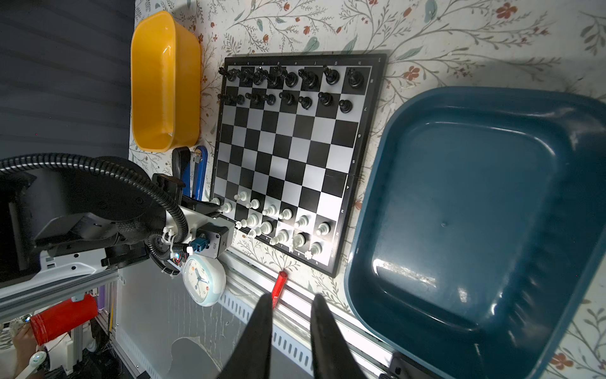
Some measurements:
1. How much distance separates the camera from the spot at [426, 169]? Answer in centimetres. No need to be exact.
25 cm
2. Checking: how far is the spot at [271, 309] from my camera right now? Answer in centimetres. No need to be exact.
9 cm
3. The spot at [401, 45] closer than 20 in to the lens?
Yes
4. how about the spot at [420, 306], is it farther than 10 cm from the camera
Yes
